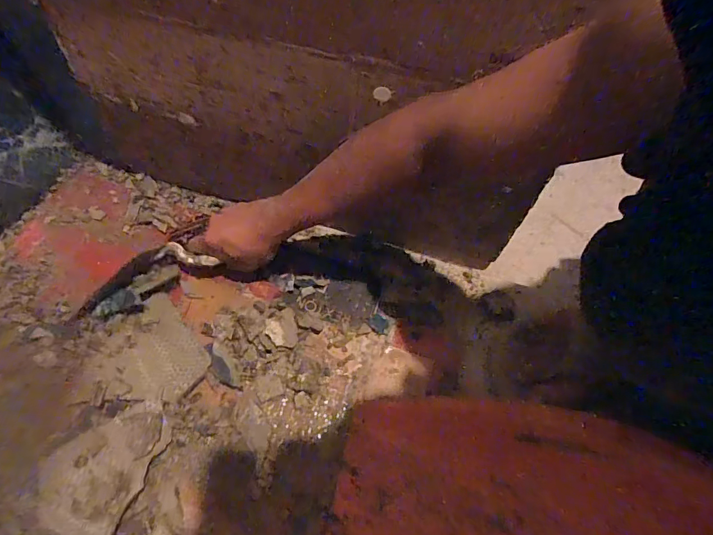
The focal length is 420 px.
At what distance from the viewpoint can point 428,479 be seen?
485 mm

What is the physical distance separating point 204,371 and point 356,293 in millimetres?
229

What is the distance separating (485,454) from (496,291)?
23.2 cm

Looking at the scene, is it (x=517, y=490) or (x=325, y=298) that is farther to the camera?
(x=325, y=298)

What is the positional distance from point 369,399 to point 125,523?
290mm

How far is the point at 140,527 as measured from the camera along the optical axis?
43.5cm

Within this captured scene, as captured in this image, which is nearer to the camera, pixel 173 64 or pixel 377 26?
pixel 377 26

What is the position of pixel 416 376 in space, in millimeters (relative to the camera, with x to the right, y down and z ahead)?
(73, 137, 548)

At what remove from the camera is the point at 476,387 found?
542 mm

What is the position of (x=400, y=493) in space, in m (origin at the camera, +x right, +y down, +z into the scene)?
(0.046, 0.244, 0.478)

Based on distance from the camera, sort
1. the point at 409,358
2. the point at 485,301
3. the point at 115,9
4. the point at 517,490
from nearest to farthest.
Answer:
the point at 115,9, the point at 517,490, the point at 409,358, the point at 485,301

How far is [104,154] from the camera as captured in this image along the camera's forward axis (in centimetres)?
67.7

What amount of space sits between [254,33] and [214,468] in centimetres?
46.8

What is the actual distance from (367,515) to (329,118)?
1.432 feet

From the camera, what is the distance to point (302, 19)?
37.6 centimetres

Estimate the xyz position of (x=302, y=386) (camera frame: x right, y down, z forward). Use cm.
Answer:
(-6.8, 14.7, 52.9)

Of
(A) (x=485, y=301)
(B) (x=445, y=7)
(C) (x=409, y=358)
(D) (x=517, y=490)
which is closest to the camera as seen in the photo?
(B) (x=445, y=7)

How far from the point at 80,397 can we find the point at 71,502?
0.120 metres

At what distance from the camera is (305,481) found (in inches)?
18.85

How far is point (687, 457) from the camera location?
47.7 cm

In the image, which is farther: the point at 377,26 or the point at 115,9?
the point at 115,9

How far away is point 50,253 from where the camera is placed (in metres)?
0.580

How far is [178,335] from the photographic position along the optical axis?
54.1 centimetres
